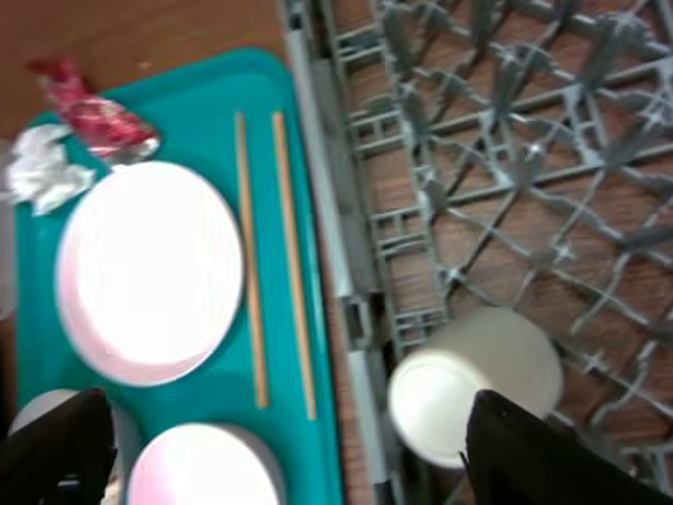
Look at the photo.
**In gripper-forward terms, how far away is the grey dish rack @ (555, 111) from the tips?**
Around 246 mm.

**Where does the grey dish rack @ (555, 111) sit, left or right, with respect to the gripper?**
Right.

